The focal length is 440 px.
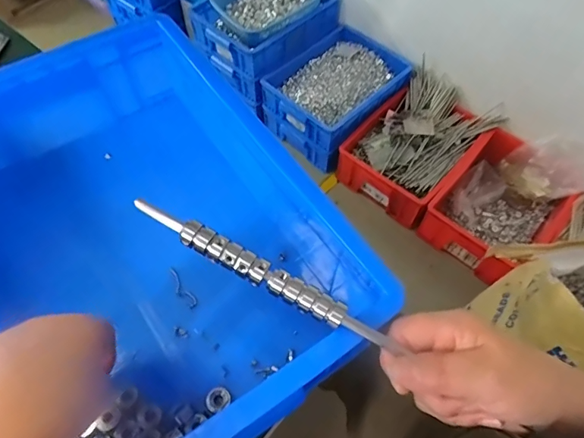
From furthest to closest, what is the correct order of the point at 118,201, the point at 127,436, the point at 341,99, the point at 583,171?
1. the point at 341,99
2. the point at 583,171
3. the point at 118,201
4. the point at 127,436

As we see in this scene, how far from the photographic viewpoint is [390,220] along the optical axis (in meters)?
1.396

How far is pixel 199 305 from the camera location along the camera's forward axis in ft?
1.356

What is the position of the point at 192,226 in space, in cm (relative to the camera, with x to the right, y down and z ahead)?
(-7.0, 0.6, 30.7)

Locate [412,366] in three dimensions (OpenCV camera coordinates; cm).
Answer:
(7.5, 9.2, 27.5)

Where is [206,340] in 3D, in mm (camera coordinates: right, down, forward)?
(-77, 110, 397)

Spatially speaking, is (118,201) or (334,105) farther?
(334,105)

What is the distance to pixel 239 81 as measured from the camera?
1.516 metres

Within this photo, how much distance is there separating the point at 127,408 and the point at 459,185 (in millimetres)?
1238

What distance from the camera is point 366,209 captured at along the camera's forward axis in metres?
1.452

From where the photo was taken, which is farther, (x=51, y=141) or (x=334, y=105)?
(x=334, y=105)

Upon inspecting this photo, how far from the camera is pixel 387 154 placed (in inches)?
53.45

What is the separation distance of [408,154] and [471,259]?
360mm

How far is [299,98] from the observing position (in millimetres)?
1419

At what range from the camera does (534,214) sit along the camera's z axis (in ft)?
4.517

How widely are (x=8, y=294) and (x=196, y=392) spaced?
20.6 cm

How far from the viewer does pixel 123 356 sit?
383mm

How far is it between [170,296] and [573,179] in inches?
49.82

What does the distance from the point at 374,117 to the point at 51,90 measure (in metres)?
1.177

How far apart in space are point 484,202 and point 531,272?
55.9 cm

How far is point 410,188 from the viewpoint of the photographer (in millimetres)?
1307

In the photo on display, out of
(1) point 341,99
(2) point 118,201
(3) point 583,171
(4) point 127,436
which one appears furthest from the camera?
(1) point 341,99

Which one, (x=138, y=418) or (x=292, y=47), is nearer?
(x=138, y=418)
